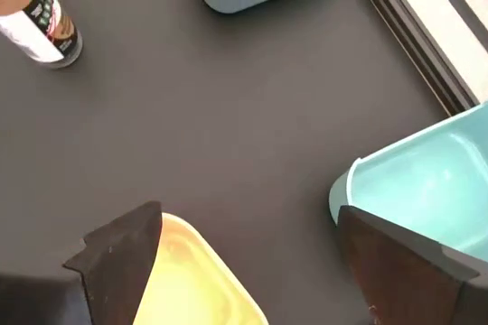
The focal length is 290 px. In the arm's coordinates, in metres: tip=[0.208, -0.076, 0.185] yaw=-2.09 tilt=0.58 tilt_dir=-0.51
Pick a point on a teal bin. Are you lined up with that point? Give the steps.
Teal bin: at (432, 183)
Where the gripper would land: (236, 223)
Error right in the image: about 0.211 m
Error up in the image: about 0.042 m
Image right, in the arm's axes = (cos(yaw), sin(yaw)) = (cos(-2.09), sin(-2.09)) = (-0.496, -0.868)
Image up, in the arm's axes = (-sin(yaw), cos(yaw)) = (0.868, -0.496)
Move = error right * image right + error up * image up = 0.211 * (-0.496, -0.868) + 0.042 * (0.868, -0.496) = (-0.068, -0.204) m
Goal = tip + move = (0.208, -0.076) + (-0.068, -0.204) = (0.140, -0.280) m
Distance to move = sqrt((-0.068)^2 + (-0.204)^2) = 0.215 m
Lined up (within 0.02 m)? 0.215 >= 0.02, so no
